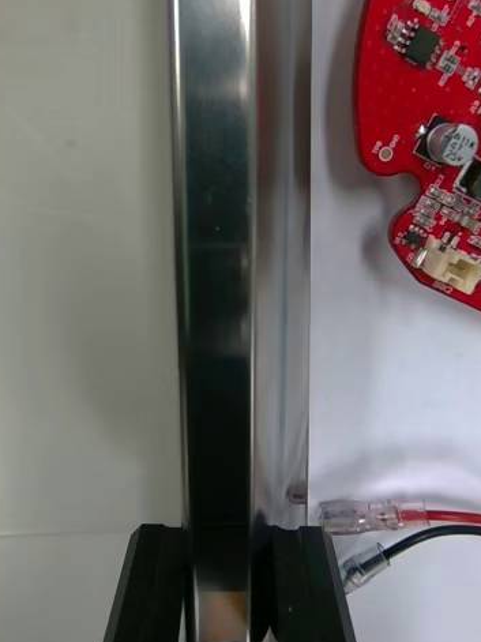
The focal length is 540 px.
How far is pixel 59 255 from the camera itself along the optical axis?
0.107 metres

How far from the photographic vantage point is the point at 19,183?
0.102 m

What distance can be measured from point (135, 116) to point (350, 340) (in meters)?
0.060

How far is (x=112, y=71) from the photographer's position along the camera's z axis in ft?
0.310

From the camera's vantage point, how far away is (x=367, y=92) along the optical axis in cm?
8.5

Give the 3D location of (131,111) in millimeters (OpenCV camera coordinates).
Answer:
(-20, -39, 97)

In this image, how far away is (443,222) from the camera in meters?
0.093

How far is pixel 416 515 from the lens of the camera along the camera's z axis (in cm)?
12.3

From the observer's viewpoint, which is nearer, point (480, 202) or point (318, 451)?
point (480, 202)

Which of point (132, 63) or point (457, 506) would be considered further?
point (457, 506)

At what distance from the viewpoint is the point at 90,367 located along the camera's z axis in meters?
0.115

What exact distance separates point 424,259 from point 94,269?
0.063 metres

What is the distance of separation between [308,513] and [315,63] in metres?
0.093

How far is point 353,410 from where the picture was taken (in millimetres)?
115

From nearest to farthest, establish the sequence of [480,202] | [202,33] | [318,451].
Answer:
1. [202,33]
2. [480,202]
3. [318,451]

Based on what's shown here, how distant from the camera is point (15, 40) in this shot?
9.3 cm

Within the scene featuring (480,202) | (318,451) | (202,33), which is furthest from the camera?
(318,451)

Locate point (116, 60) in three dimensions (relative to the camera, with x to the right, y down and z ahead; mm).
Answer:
(-23, -47, 94)

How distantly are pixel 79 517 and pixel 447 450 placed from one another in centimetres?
8.5

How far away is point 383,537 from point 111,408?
68 millimetres

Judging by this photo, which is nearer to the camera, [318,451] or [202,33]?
[202,33]

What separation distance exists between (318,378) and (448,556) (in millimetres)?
55

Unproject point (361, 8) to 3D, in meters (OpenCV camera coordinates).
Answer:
(0.021, -0.054, 0.090)
